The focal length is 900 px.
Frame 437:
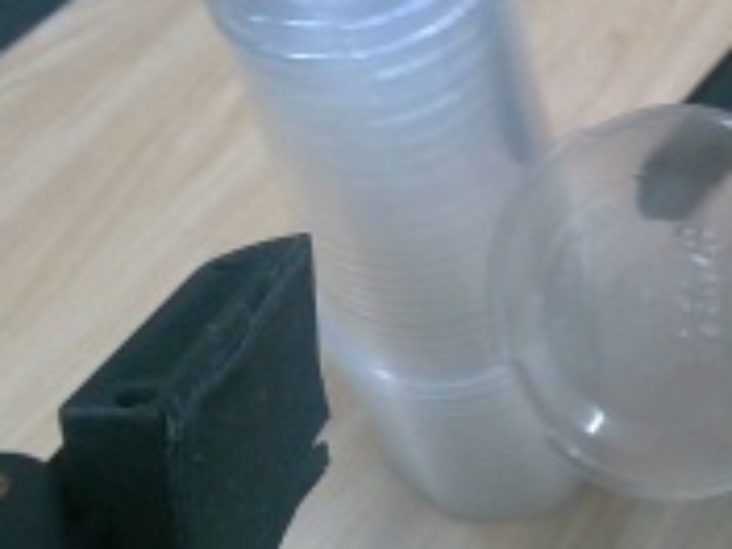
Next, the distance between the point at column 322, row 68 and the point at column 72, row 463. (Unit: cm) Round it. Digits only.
8

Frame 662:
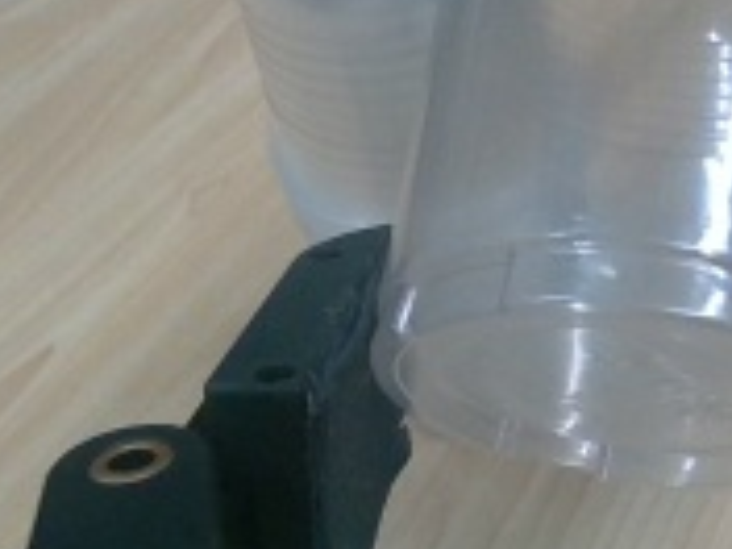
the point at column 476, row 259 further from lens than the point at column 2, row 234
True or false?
false

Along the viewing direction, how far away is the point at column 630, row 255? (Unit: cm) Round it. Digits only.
7

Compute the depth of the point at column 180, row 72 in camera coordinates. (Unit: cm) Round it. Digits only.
39

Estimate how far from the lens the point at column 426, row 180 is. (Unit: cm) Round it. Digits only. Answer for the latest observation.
9

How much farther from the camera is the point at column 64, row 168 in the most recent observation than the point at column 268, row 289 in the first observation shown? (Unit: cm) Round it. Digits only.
27

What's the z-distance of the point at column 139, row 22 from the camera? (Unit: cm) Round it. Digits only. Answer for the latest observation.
42

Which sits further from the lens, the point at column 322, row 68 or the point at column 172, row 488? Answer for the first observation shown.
point at column 322, row 68

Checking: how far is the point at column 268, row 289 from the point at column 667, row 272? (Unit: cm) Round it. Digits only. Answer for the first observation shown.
5

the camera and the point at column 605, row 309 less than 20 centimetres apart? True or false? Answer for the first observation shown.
true

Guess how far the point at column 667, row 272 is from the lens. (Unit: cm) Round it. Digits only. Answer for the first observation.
11

